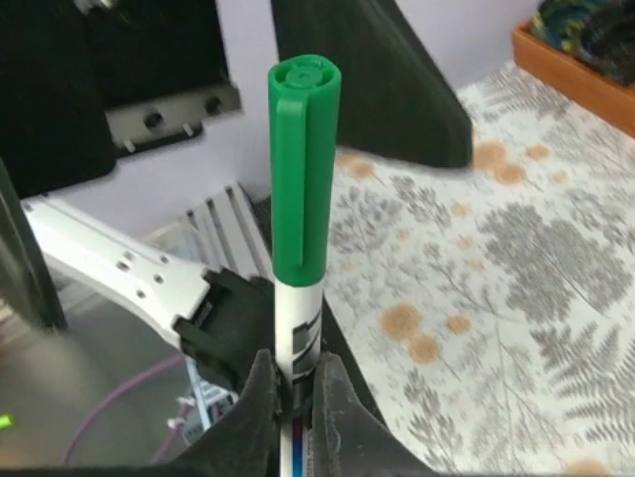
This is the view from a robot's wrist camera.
What's the physical length of the green marker cap at (303, 77)?
A: 65 mm B: 42 mm
Answer: B
will need to grip the green marker cap at (303, 77), how wide is it
(Unit: millimetres) Roughly is fine.
Answer: 10 mm
